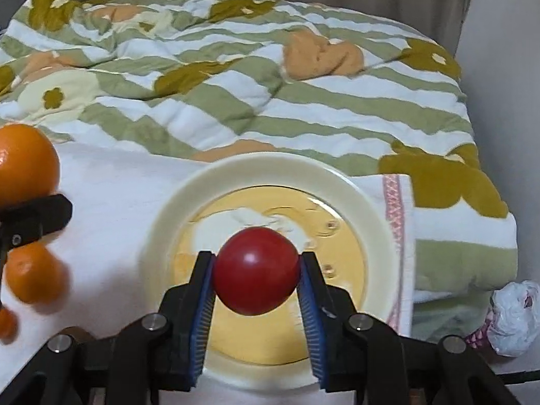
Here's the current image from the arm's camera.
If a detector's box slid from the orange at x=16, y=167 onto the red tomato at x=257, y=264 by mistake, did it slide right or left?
Right.
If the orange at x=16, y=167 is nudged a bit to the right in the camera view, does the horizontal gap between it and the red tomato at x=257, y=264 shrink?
Yes.
